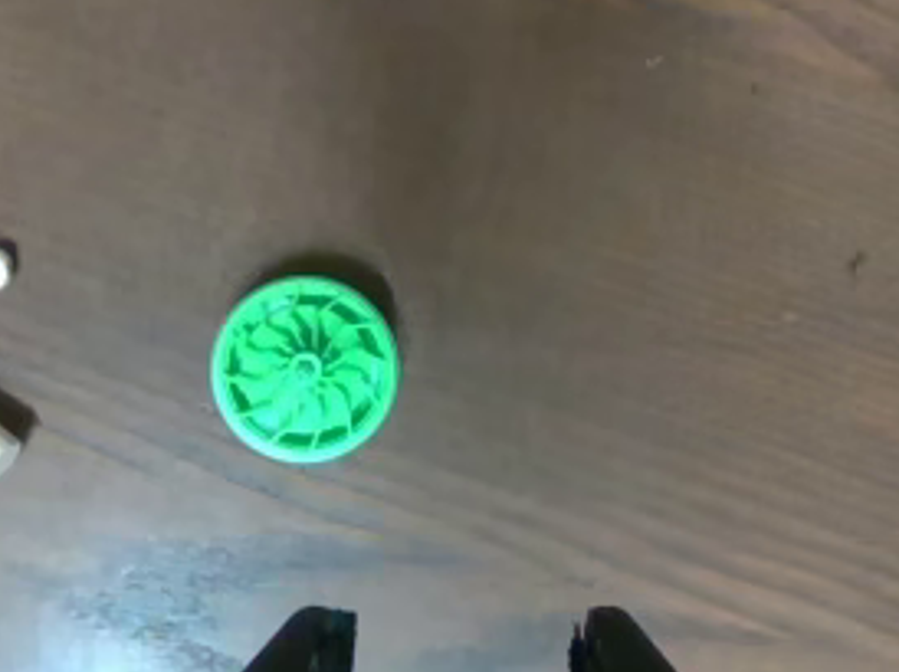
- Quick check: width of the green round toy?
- 5.1 centimetres
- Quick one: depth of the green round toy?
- 29.7 centimetres
